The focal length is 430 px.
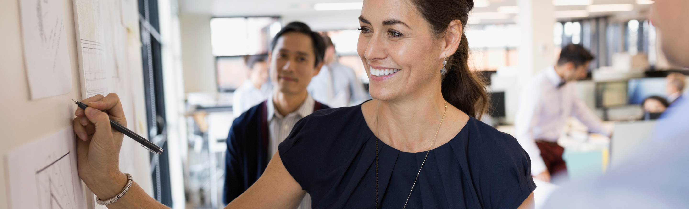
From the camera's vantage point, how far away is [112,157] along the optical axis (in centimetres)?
84

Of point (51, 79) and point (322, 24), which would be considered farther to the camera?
point (322, 24)

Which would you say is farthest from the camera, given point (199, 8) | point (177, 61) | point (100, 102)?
point (199, 8)

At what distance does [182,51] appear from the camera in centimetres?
1062

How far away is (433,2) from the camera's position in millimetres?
1137

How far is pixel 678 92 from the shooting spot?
5.12 meters

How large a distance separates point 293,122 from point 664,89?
20.8 ft

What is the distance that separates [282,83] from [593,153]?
289 cm

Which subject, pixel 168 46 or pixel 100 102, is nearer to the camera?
pixel 100 102

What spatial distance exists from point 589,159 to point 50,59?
378 centimetres

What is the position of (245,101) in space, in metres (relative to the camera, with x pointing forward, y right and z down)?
(4.14, -0.96, -0.03)

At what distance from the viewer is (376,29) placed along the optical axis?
1.14m

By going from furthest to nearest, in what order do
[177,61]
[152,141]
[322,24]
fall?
[322,24], [177,61], [152,141]

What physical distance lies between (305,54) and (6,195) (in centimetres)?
142

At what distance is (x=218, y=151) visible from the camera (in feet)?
16.2

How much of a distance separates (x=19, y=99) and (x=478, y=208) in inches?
38.3

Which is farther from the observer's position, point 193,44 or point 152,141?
point 193,44

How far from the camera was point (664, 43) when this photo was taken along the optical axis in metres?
0.37

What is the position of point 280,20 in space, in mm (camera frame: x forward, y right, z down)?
(10953, -1644, -2145)

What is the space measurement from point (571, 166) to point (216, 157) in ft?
15.0

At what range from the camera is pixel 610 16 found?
41.5 ft

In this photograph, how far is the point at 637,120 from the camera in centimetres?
536

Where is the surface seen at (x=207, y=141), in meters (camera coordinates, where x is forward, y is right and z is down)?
(6.08, -1.95, 0.53)
